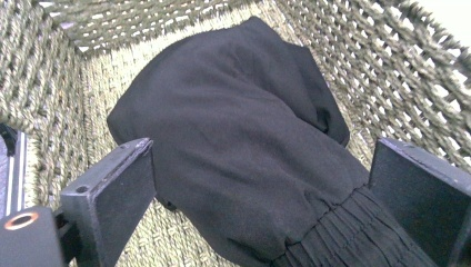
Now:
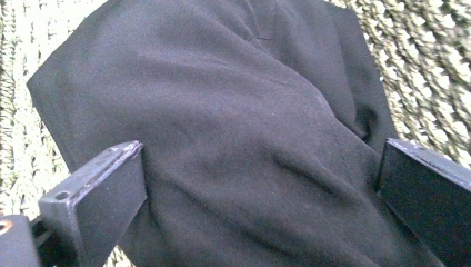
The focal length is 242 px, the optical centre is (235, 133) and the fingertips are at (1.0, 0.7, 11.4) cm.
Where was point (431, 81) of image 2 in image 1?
[361, 83]
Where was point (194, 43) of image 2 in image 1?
[203, 83]
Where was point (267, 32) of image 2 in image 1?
[249, 70]
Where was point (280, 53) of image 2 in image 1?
[257, 80]
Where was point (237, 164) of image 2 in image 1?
[238, 146]
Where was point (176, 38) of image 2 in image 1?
[192, 81]
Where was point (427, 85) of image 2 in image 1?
[360, 86]
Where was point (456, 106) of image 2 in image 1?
[375, 97]
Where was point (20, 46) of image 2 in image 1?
[93, 98]
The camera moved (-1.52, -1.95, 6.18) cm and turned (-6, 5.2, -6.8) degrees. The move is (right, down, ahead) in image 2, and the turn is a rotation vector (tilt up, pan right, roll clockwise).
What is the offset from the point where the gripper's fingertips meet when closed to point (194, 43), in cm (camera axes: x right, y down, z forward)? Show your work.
In image 1: (203, 83)
Lens distortion: small
Without the rotation = (203, 83) rotated by (6, -5.2, 6.8) degrees = (187, 50)
Parallax in x = 187 − 194 = -7 px, too small to triangulate
Estimated depth ≈ 10.2 cm
Right of the camera = (x − centre x) × depth / focal length = (194 − 235) × 10.2 / 242 = -1.7 cm
Down from the camera = (y − centre y) × depth / focal length = (43 − 133) × 10.2 / 242 = -3.8 cm
From the fingertips = (right, down, depth) − fingertips = (-1.7, -3.8, 10.2) − (1.0, 0.7, 11.4) = (-2.7, -4.5, -1.2) cm
Between the fingers? no
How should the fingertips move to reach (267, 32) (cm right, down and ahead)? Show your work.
In image 1: (249, 70)
Lens distortion: small
Without the rotation = (249, 70) rotated by (6, -5.2, 6.8) degrees = (236, 43)
Parallax in x = 236 − 267 = -31 px
Pixels from centre = 236 − 235 = 1 px
Depth = (focal length × move right − pixels from centre × move ahead) / parallax = (242 × (-1.52) − 1 × 6.18) / (-31) = (-367.84 − 6.18) / (-31) = -374.02 / (-31) = 12.1 cm
Right of the camera = (x − centre x) × depth / focal length = (267 − 235) × 12.1 / 242 = 1.6 cm
Down from the camera = (y − centre y) × depth / focal length = (32 − 133) × 12.1 / 242 = -5.0 cm
From the fingertips = (right, down, depth) − fingertips = (1.6, -5.0, 12.1) − (1.0, 0.7, 11.4) = (0.6, -5.7, 0.7) cm
Between the fingers? no
